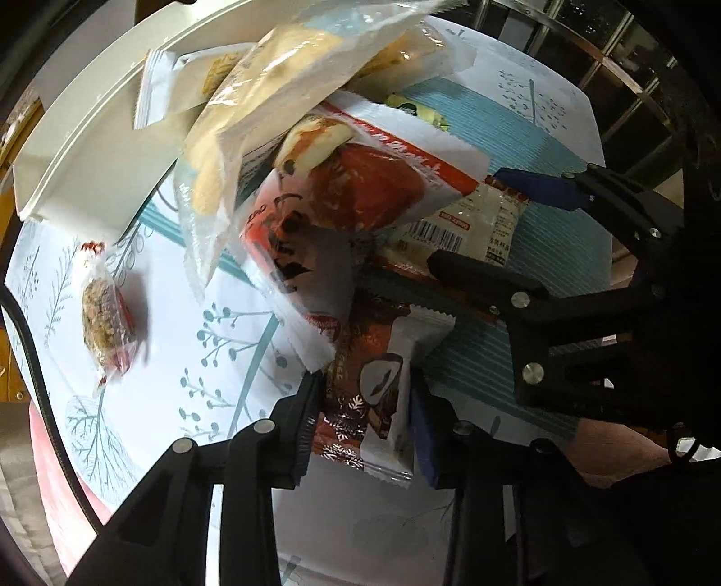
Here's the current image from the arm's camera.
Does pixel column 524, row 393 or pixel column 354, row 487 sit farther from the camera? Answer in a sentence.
Measured from the camera, the farther of pixel column 524, row 393 and pixel column 354, row 487 is pixel column 354, row 487.
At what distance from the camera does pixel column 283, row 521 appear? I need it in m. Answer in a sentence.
The picture puts pixel column 283, row 521 at a depth of 0.125 metres.
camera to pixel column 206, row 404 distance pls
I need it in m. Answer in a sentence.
Along the camera's viewing axis, pixel column 206, row 404 is 0.136 metres out.
